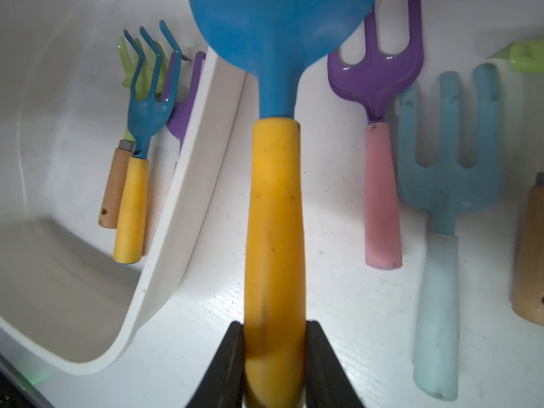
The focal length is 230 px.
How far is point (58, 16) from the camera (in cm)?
25.7
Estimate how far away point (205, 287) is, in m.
0.227
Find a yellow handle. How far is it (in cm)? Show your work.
Pixel: (129, 242)
Opposite edges: (126, 263), (140, 158)
Size in the image = √((140 - 126)² + (263 - 158)²) = 106 px
Actual size ≈ 9.8 cm
Distance = focal length × actual size / size in the image = 230 × 9.8 / 106 = 21.3 cm
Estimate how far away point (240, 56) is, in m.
0.090
